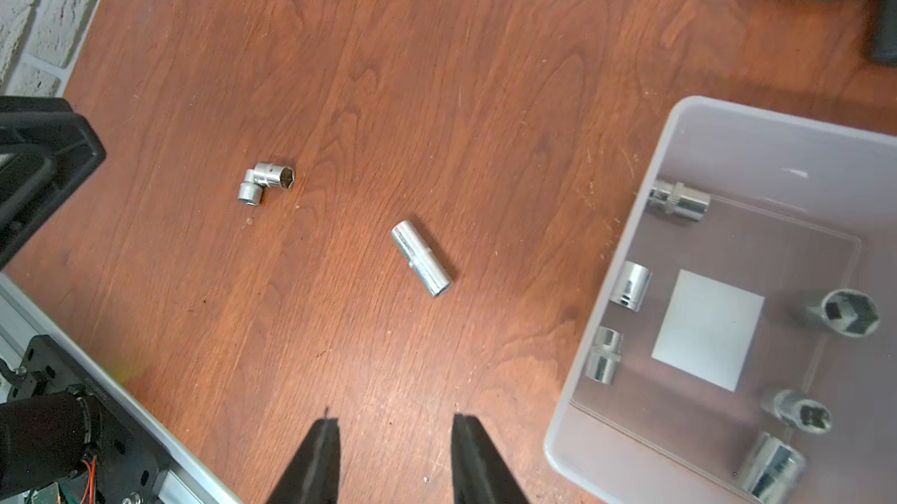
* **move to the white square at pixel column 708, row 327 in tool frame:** right 0.154 meters; down 0.042 meters; forward 0.089 meters
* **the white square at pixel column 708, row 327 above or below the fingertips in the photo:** above
